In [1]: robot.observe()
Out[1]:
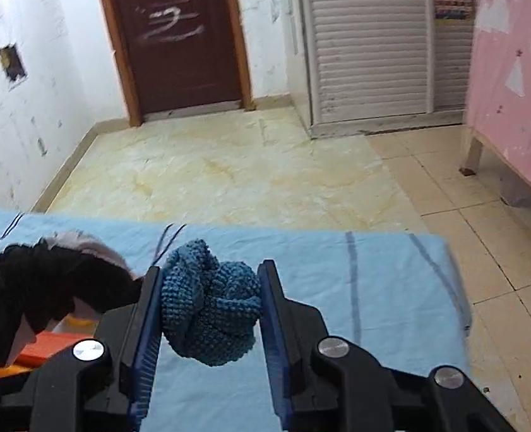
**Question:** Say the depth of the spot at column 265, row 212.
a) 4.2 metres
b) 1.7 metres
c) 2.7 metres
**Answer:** b

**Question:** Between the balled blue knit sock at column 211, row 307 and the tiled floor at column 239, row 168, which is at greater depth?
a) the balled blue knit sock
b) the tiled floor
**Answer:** b

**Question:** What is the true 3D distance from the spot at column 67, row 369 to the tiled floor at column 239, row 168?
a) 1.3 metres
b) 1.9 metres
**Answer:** b

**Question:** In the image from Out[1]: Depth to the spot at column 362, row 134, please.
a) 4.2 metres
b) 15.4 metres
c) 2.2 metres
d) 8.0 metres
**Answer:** c

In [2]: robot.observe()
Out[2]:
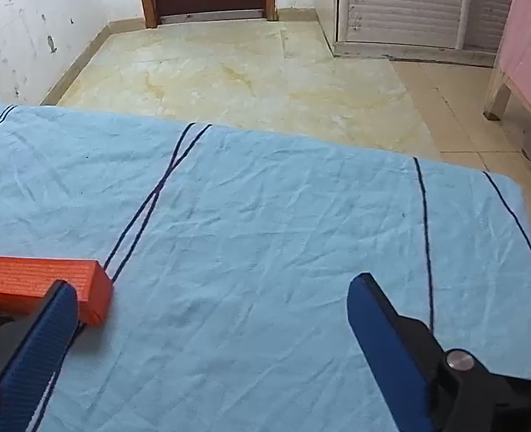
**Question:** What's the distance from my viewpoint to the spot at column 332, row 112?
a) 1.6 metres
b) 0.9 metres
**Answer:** a

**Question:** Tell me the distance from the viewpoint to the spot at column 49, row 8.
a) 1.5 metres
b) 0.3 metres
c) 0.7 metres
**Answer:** a

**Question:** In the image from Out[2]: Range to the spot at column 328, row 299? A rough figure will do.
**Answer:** 0.2 metres

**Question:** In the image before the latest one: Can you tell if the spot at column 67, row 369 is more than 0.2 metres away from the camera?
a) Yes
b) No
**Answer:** b

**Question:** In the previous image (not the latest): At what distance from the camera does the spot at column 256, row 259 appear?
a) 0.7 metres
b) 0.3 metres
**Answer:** b

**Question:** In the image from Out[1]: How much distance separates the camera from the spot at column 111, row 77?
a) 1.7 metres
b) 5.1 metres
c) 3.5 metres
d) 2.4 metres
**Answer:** d

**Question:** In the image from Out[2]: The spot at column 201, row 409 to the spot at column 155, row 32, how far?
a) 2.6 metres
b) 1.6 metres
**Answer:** a

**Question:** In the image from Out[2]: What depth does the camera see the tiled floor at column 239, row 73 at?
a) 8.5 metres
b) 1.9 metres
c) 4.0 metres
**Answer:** b

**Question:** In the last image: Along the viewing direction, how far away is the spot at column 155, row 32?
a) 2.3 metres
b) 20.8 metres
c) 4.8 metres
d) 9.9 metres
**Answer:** a

